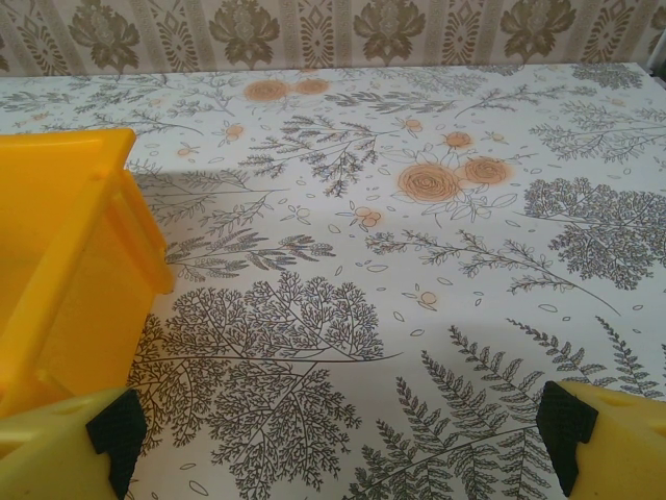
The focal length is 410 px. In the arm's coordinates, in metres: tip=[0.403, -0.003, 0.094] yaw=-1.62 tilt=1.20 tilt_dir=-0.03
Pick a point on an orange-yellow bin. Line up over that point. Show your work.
Orange-yellow bin: pixel (73, 240)
Going straight down, the gripper lands at: (348, 492)
Error right in the image: about -0.092 m
Error up in the image: about 0.062 m
Image right, in the arm's axes = (cos(yaw), sin(yaw)) = (cos(-1.62), sin(-1.62)) = (-0.049, -0.999)
Image up, in the arm's axes = (-sin(yaw), cos(yaw)) = (0.999, -0.049)
Move = error right * image right + error up * image up = -0.092 * (-0.049, -0.999) + 0.062 * (0.999, -0.049) = (0.066, 0.089) m
Goal = tip + move = (0.403, -0.003) + (0.066, 0.089) = (0.469, 0.086) m
Distance to move = sqrt(0.066^2 + 0.089^2) = 0.111 m
Lined up already (within 0.02 m)? 0.111 >= 0.02, so no
